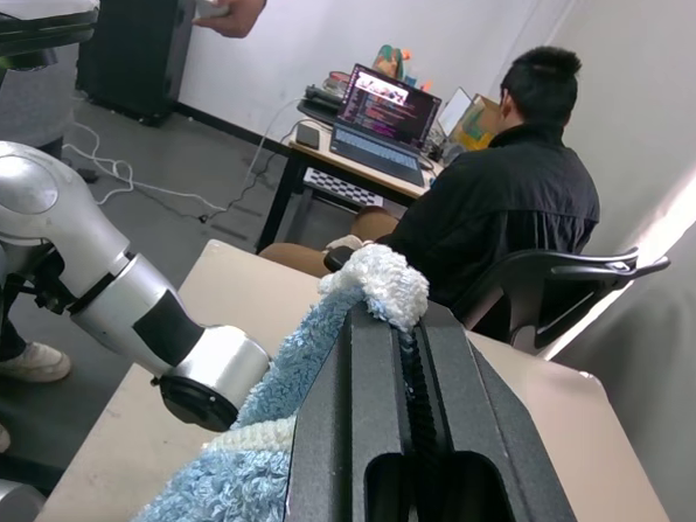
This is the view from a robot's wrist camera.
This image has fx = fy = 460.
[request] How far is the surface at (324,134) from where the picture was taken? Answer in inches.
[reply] Approximately 53.6 in.
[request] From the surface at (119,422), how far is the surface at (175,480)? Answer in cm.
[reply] Approximately 43.9 cm.
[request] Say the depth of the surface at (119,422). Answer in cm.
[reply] The camera is 45.6 cm from the surface at (119,422).
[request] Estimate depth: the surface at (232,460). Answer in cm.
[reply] About 8.3 cm.
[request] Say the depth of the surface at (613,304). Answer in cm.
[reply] It's 120.9 cm away.
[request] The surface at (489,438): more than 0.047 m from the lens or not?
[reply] yes
